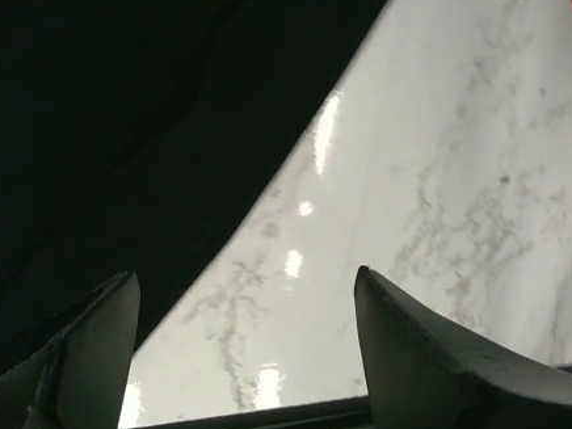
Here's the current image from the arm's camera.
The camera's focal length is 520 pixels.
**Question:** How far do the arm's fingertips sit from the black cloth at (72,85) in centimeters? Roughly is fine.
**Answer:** 20

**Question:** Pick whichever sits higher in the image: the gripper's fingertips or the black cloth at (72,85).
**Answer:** the black cloth at (72,85)

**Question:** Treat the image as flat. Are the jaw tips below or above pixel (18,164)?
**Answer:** below

